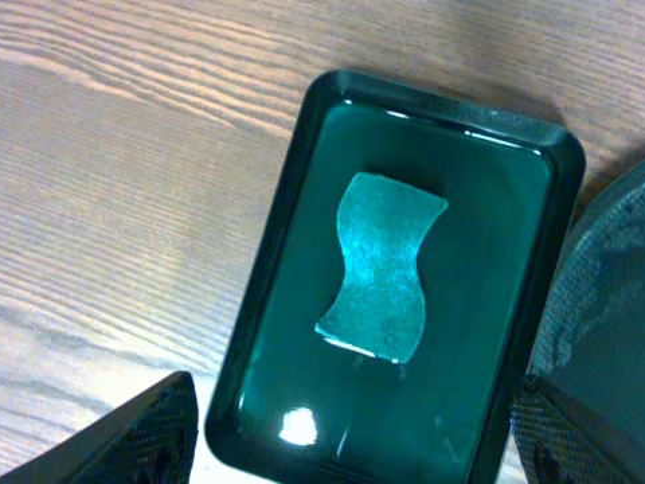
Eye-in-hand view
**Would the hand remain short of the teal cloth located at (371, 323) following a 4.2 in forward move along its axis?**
Yep

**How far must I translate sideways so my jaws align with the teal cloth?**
0.4 in to the right

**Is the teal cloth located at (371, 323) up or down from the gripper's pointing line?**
Down

